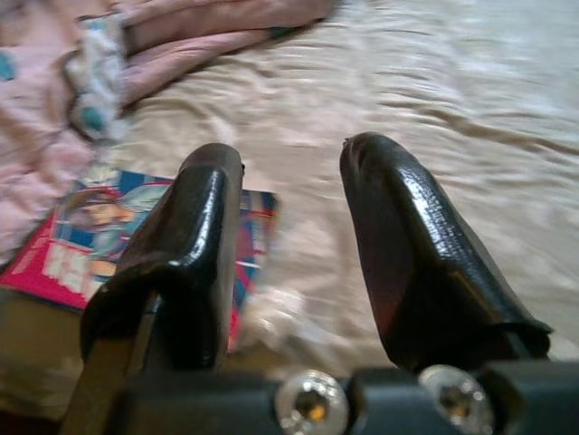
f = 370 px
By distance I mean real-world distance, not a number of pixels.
est. distance the point at <238, 325> to the point at <280, 316>	3.3 centimetres.
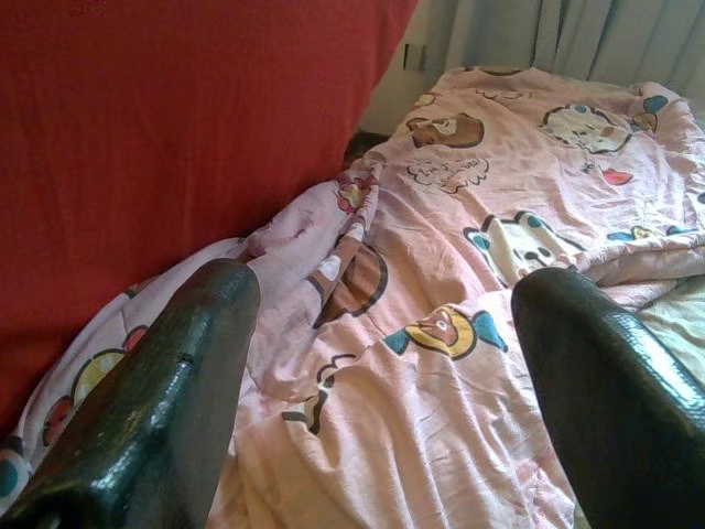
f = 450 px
est. distance the point at <444, 363> to the point at <43, 405>	35.7 centimetres.
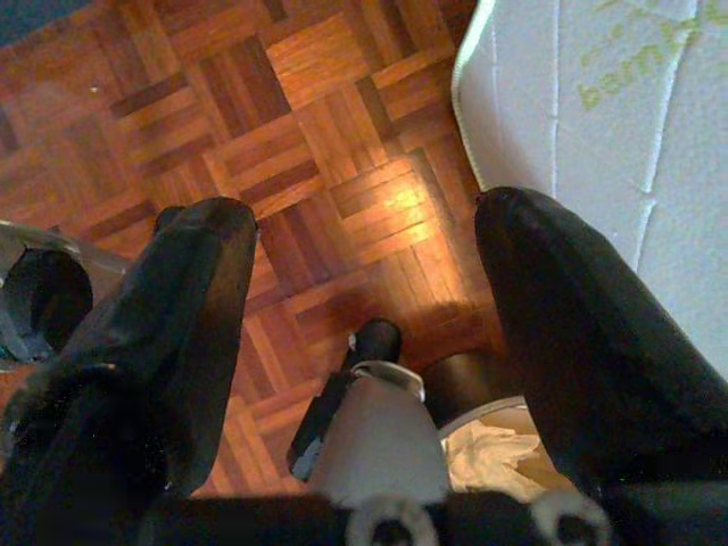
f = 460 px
est. distance the point at <334, 363> to the point at <669, 102>	53.8 centimetres.
